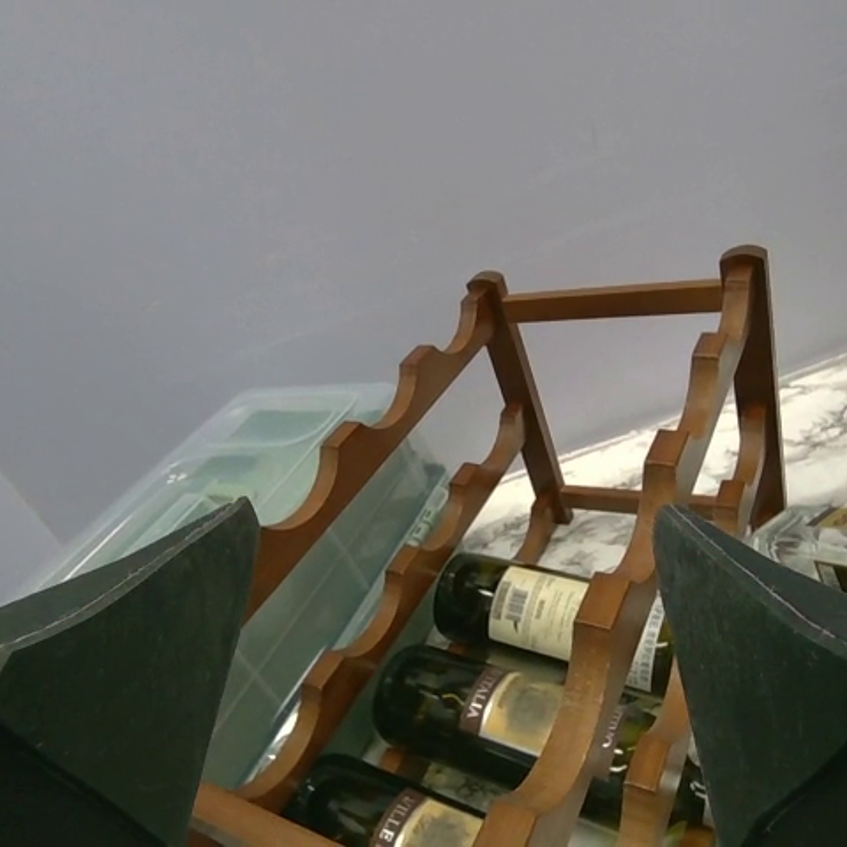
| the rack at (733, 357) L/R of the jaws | right |
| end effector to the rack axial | 21.3cm |
